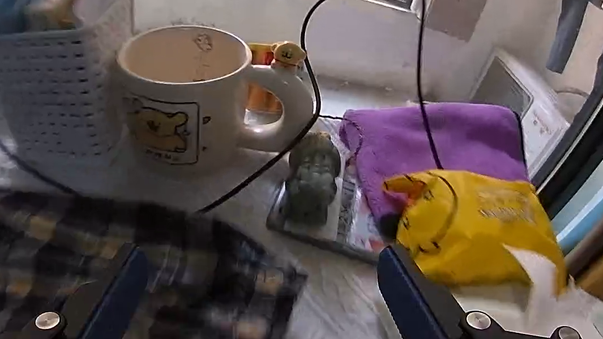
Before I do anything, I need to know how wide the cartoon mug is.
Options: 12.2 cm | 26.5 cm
12.2 cm
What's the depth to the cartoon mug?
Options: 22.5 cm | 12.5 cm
22.5 cm
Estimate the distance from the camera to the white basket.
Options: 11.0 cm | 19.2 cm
19.2 cm
